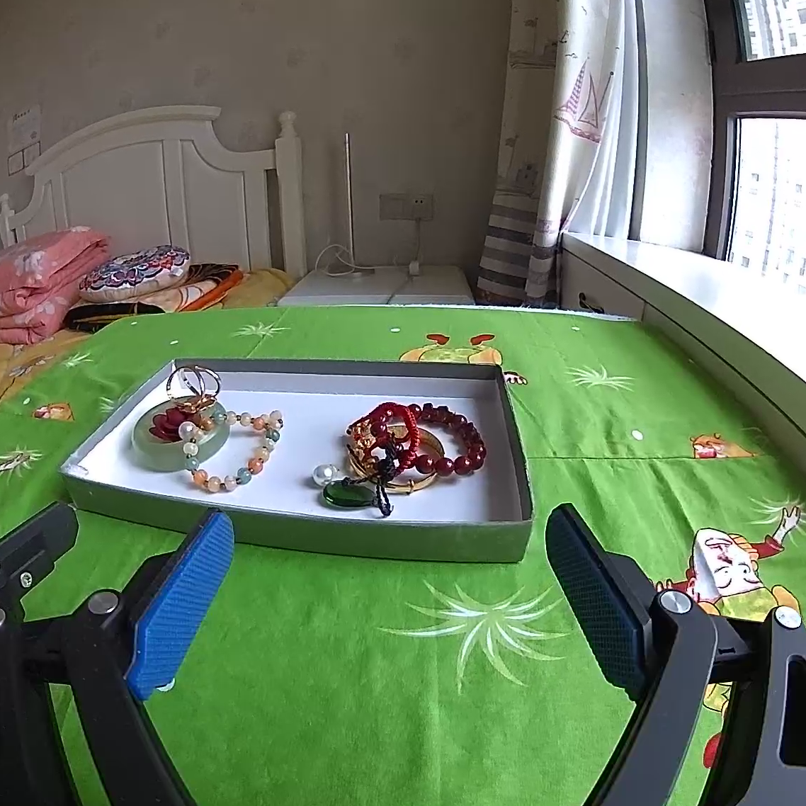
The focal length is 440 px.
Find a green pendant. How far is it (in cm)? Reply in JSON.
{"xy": [343, 494], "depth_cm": 25.3}
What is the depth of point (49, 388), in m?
0.397
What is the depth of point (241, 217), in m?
1.375
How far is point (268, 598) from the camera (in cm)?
19.8
